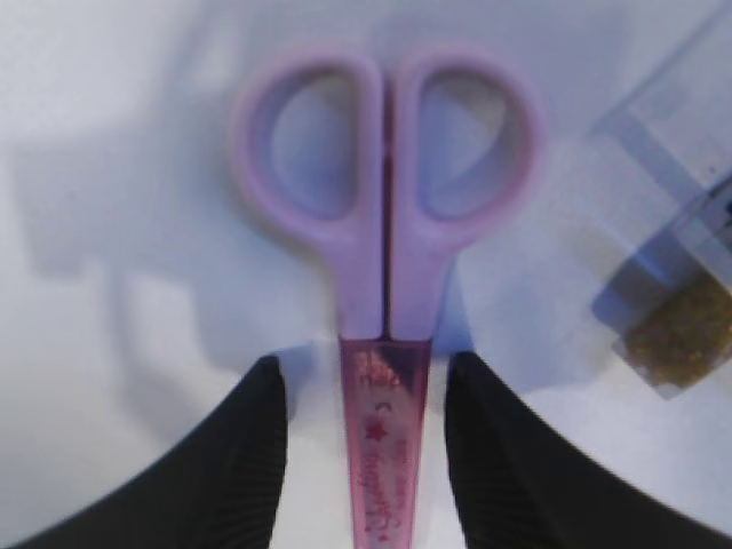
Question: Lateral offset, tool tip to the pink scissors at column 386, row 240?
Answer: Right by 4 mm.

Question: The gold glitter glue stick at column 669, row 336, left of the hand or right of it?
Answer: Right.

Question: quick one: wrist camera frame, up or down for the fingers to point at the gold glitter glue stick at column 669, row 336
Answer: Up.

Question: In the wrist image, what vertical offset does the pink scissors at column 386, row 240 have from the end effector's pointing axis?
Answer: Up by 33 mm.

